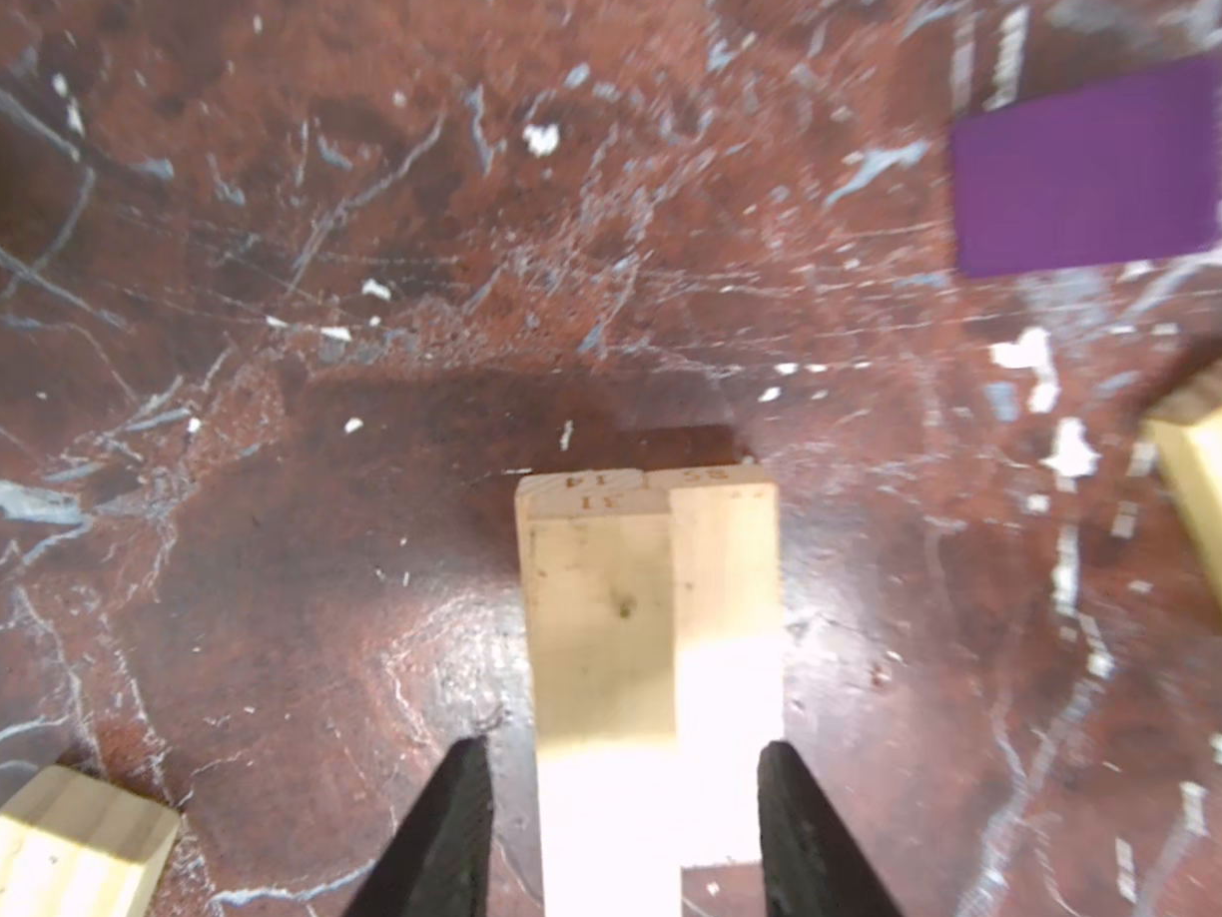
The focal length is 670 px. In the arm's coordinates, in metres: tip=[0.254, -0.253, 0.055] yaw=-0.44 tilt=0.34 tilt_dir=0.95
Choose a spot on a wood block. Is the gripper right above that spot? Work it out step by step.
Wood block: at (80, 842)
Going straight down, the gripper lands at: (617, 697)
Gap right in the picture ~ -0.105 m
Gap up in the picture ~ -0.034 m
Picture right, in the arm's axes = (cos(yaw), sin(yaw)) = (cos(-0.44), sin(-0.44)) = (0.905, -0.426)
Picture up, in the arm's axes = (-sin(yaw), cos(yaw)) = (0.426, 0.905)
Move = gap right * picture right + gap up * picture up = -0.105 * (0.905, -0.426) + (-0.034) * (0.426, 0.905) = (-0.110, 0.014) m
Goal = tip + move = (0.254, -0.253) + (-0.110, 0.014) = (0.144, -0.239) m
Length of the move = sqrt((-0.110)**2 + 0.014**2) = 0.111 m
Lined up (within 0.02 m)? 0.111 >= 0.02, so no
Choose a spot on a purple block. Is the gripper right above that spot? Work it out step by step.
Purple block: at (1085, 172)
Going straight down, the gripper lands at: (617, 697)
Gap right in the picture ~ 0.085 m
Gap up in the picture ~ 0.084 m
Picture right, in the arm's axes = (cos(yaw), sin(yaw)) = (cos(-0.44), sin(-0.44)) = (0.905, -0.426)
Picture up, in the arm's axes = (-sin(yaw), cos(yaw)) = (0.426, 0.905)
Move = gap right * picture right + gap up * picture up = 0.085 * (0.905, -0.426) + 0.084 * (0.426, 0.905) = (0.113, 0.040) m
Goal = tip + move = (0.254, -0.253) + (0.113, 0.040) = (0.367, -0.213) m
Length of the move = sqrt(0.113**2 + 0.040**2) = 0.120 m
Lined up (within 0.02 m)? 0.120 >= 0.02, so no
